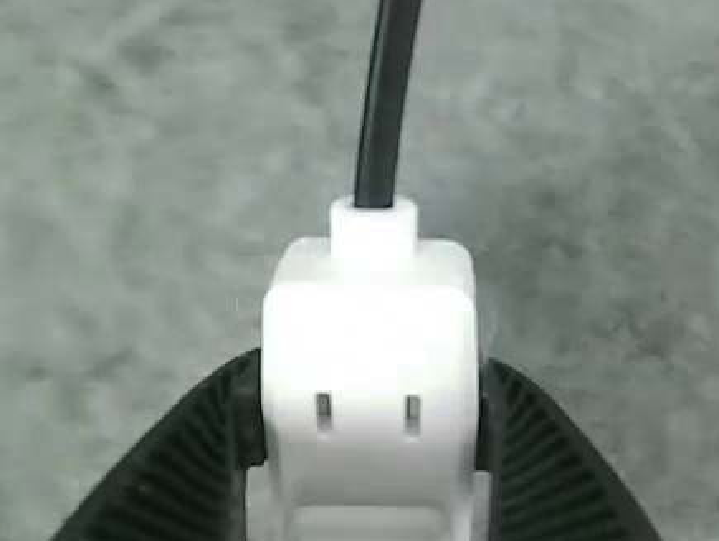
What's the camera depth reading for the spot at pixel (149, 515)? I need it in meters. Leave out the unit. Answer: 0.091
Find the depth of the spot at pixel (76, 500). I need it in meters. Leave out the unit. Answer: 0.195
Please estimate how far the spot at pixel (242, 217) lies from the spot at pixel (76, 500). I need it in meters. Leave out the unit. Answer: 0.083
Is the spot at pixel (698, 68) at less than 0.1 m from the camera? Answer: no
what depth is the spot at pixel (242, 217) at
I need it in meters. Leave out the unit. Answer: 0.186
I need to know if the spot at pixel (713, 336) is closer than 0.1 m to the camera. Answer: no
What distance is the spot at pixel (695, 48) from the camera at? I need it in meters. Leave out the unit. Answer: 0.196
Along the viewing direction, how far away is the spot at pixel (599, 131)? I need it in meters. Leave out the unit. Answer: 0.197
